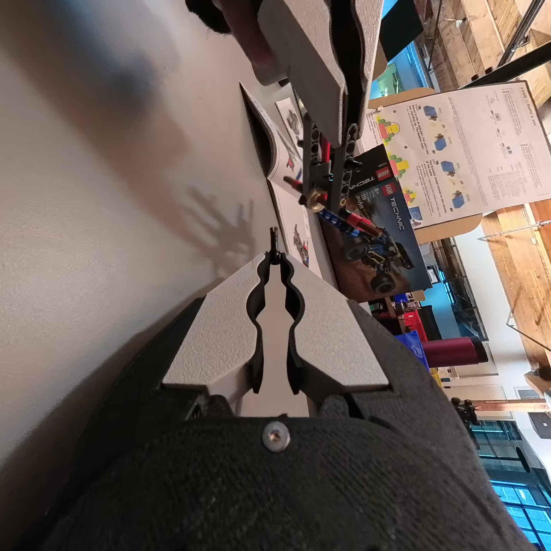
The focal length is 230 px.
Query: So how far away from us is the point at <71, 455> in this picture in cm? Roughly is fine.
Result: 7
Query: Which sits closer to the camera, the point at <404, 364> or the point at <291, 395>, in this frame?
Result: point at <404, 364>
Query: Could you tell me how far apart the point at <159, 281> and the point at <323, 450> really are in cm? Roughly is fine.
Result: 10
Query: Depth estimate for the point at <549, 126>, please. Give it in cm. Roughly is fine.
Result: 281
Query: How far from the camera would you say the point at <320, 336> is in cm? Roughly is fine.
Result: 8
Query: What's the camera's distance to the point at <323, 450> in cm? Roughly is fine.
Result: 5
